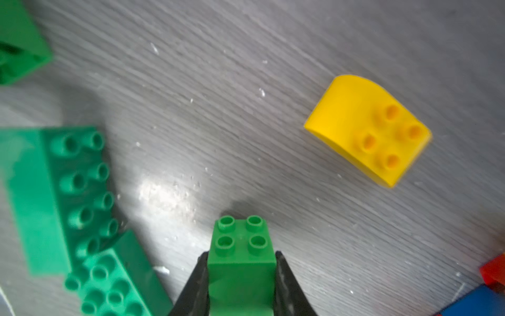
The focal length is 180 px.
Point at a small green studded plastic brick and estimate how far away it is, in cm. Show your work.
Position in the image: (241, 262)
Edges: (207, 265), (276, 265)
Size in pixels = 276 − 207 = 69 px
True size ≈ 3.1 cm
Depth = focal length × true size ÷ size in pixels = 180 × 3.1 ÷ 69 = 8.1 cm
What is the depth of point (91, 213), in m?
0.09
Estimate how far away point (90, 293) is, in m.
0.10
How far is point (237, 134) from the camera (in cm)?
10.3
